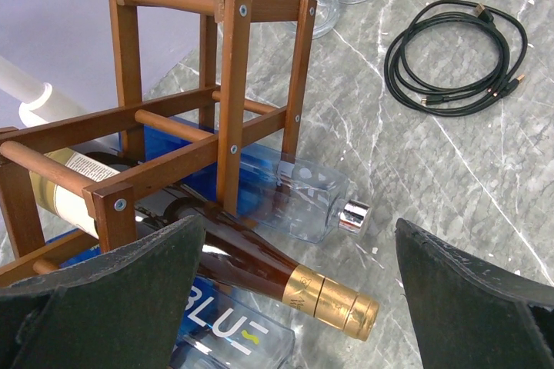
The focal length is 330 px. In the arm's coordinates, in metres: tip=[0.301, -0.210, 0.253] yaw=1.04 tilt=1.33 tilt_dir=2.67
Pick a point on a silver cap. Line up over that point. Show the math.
Silver cap: pixel (355, 214)
Going straight down, the gripper lands at: (357, 292)
Gap right in the picture ≈ 0.010 m
Gap up in the picture ≈ 0.058 m
Picture right, in the arm's axes = (cos(yaw), sin(yaw)) = (cos(1.04), sin(1.04)) = (0.506, 0.862)
Picture up, in the arm's axes = (-sin(yaw), cos(yaw)) = (-0.862, 0.506)
Move = gap right × picture right + gap up × picture up = 0.010 × (0.506, 0.862) + 0.058 × (-0.862, 0.506) = (-0.045, 0.038) m
Goal = tip + move = (0.301, -0.210) + (-0.045, 0.038) = (0.256, -0.172) m
Length of the move = √((-0.045)² + 0.038²) = 0.059 m
Lined up already (within 0.02 m)? 0.059 ≥ 0.02, so no
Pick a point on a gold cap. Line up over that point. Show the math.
Gold cap: pixel (318, 296)
Going straight down, the gripper lands at: (357, 292)
Gap right in the picture ≈ -0.010 m
Gap up in the picture ≈ -0.020 m
Picture right, in the arm's axes = (cos(yaw), sin(yaw)) = (cos(1.04), sin(1.04)) = (0.506, 0.862)
Picture up, in the arm's axes = (-sin(yaw), cos(yaw)) = (-0.862, 0.506)
Move = gap right × picture right + gap up × picture up = -0.010 × (0.506, 0.862) + (-0.020) × (-0.862, 0.506) = (0.012, -0.019) m
Goal = tip + move = (0.301, -0.210) + (0.012, -0.019) = (0.313, -0.229) m
Length of the move = √(0.012² + (-0.019)²) = 0.022 m
Lined up already (within 0.02 m)? 0.022 ≥ 0.02, so no
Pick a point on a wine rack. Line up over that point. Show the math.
Wine rack: pixel (17, 147)
Going straight down, the gripper lands at: (357, 292)
Gap right in the picture ≈ -0.201 m
Gap up in the picture ≈ 0.069 m
Picture right, in the arm's axes = (cos(yaw), sin(yaw)) = (cos(1.04), sin(1.04)) = (0.506, 0.862)
Picture up, in the arm's axes = (-sin(yaw), cos(yaw)) = (-0.862, 0.506)
Move = gap right × picture right + gap up × picture up = -0.201 × (0.506, 0.862) + 0.069 × (-0.862, 0.506) = (-0.161, -0.138) m
Goal = tip + move = (0.301, -0.210) + (-0.161, -0.138) = (0.140, -0.348) m
Length of the move = √((-0.161)² + (-0.138)²) = 0.212 m
Lined up already (within 0.02 m)? 0.212 ≥ 0.02, so no
